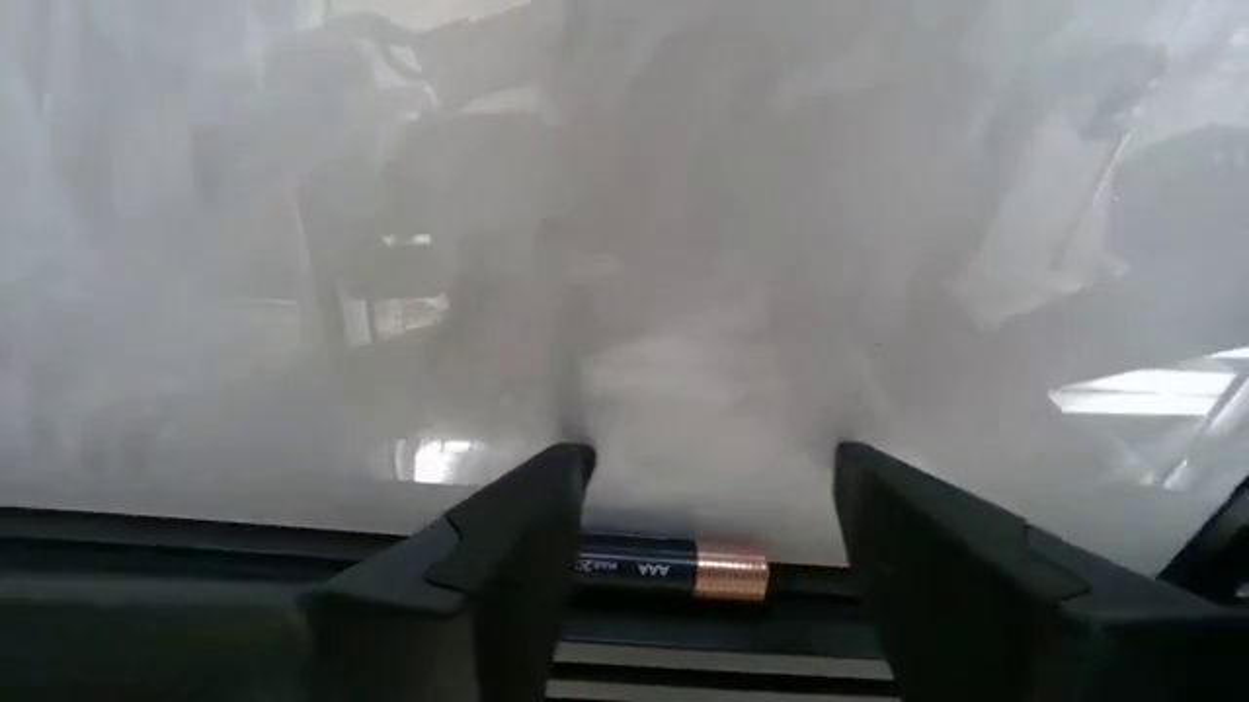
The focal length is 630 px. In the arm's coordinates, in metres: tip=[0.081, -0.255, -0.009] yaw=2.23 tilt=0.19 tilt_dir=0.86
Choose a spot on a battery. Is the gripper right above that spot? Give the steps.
Battery: at (672, 568)
Spot straight below the gripper: (686, 459)
Error right in the picture ≈ -0.003 m
Error up in the picture ≈ -0.020 m
Picture right, in the arm's axes = (cos(yaw), sin(yaw)) = (cos(2.23), sin(2.23)) = (-0.612, 0.790)
Picture up, in the arm's axes = (-sin(yaw), cos(yaw)) = (-0.790, -0.612)
Move = error right · picture right + error up · picture up = -0.003 · (-0.612, 0.790) + (-0.020) · (-0.790, -0.612) = (0.018, 0.010) m
Target = tip + move = (0.081, -0.255) + (0.018, 0.010) = (0.099, -0.245) m
Distance to move = √(0.018² + 0.010²) = 0.021 m
Lined up (within 0.02 m)? 0.021 ≥ 0.02, so no
